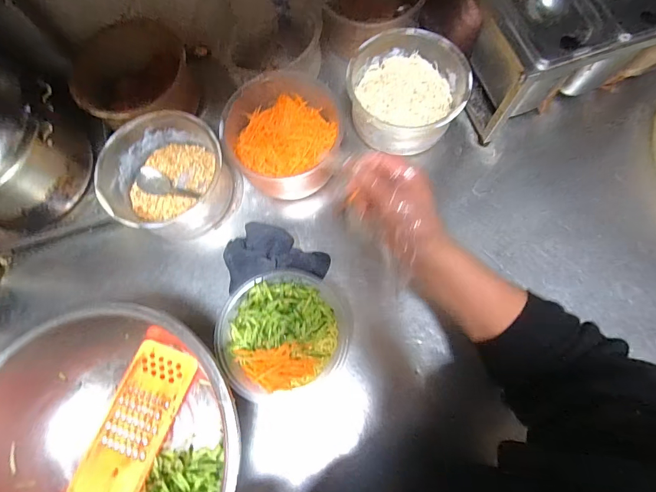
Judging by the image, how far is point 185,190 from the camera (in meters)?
0.595

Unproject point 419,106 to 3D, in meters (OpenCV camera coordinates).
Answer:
(0.143, -0.219, 0.574)

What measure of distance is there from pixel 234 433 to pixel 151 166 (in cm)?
42.7

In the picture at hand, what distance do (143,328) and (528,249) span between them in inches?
23.00

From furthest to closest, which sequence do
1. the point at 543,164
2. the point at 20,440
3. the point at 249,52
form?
the point at 249,52
the point at 543,164
the point at 20,440

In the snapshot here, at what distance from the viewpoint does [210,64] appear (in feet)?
2.074

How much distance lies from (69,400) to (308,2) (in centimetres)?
72.2

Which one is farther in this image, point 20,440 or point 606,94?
point 606,94

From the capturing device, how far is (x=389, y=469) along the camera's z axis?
46.8 cm

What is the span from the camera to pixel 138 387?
0.501 meters

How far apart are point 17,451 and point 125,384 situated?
5.61 inches

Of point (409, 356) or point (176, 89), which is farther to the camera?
point (176, 89)

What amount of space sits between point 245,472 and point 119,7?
705 millimetres

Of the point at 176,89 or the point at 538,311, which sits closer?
the point at 538,311

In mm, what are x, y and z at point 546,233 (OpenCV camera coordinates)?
(334, -19, 559)

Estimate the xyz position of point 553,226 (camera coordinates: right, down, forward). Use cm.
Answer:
(34.6, -2.9, 56.2)

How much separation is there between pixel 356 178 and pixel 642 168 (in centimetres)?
52.8

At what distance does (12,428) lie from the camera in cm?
46.3

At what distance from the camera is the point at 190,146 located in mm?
605

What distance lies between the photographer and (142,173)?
584mm

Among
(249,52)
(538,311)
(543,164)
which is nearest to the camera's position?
(538,311)

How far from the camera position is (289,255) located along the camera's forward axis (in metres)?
0.532

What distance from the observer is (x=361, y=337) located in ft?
1.751
